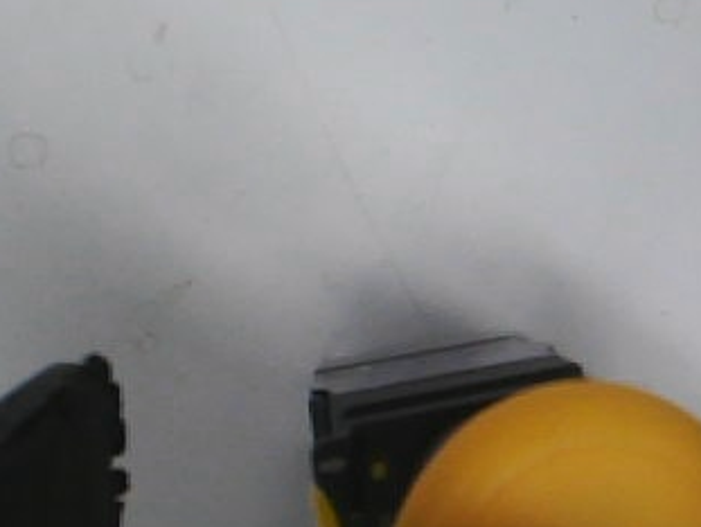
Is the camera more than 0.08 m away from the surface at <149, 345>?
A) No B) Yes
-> B) Yes
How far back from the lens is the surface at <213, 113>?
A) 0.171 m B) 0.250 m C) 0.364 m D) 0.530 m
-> A) 0.171 m
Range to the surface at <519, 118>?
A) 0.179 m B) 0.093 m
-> A) 0.179 m
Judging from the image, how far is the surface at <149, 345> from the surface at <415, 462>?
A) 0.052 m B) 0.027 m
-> A) 0.052 m
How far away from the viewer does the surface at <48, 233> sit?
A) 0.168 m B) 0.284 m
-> A) 0.168 m
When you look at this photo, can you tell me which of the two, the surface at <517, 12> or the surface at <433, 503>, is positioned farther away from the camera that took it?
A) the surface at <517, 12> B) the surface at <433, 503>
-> A) the surface at <517, 12>
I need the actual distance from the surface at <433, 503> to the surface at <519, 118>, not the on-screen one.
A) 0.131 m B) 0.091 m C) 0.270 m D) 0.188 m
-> B) 0.091 m
